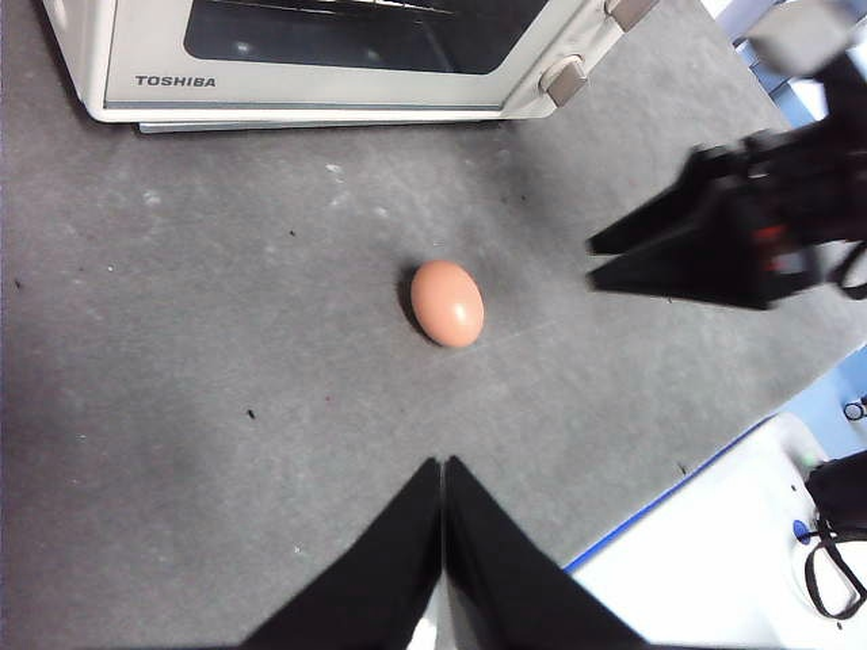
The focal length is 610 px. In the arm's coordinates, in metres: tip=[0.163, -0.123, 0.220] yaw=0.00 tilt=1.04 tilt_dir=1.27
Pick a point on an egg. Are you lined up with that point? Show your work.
Egg: at (447, 302)
Going straight down, the gripper lands at: (240, 632)
Offset right in the picture ≈ 0.083 m
Offset up in the picture ≈ 0.182 m
Picture right, in the arm's axes = (cos(yaw), sin(yaw)) = (cos(0.00), sin(0.00)) = (1.000, 0.000)
Picture up, in the arm's axes = (-sin(yaw), cos(yaw)) = (0.000, 1.000)
Move = offset right × picture right + offset up × picture up = 0.083 × (1.000, 0.000) + 0.182 × (0.000, 1.000) = (0.083, 0.182) m
New position = tip + move = (0.163, -0.123) + (0.083, 0.182) = (0.246, 0.059) m
Distance to move = √(0.083² + 0.182²) = 0.200 m
Lined up (within 0.02 m)? 0.200 ≥ 0.02, so no
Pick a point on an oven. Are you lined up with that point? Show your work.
Oven: at (340, 91)
Going straight down, the gripper lands at: (240, 632)
Offset right in the picture ≈ -0.007 m (measured in the arm's xy plane; from this camera angle, the point appears right of the landing spot)
Offset up in the picture ≈ 0.298 m
Picture right, in the arm's axes = (cos(yaw), sin(yaw)) = (cos(0.00), sin(0.00)) = (1.000, 0.000)
Picture up, in the arm's axes = (-sin(yaw), cos(yaw)) = (0.000, 1.000)
Move = offset right × picture right + offset up × picture up = -0.007 × (1.000, 0.000) + 0.298 × (0.000, 1.000) = (-0.007, 0.298) m
New position = tip + move = (0.163, -0.123) + (-0.007, 0.298) = (0.156, 0.175) m
Distance to move = √((-0.007)² + 0.298²) = 0.298 m
Lined up (within 0.02 m)? 0.298 ≥ 0.02, so no
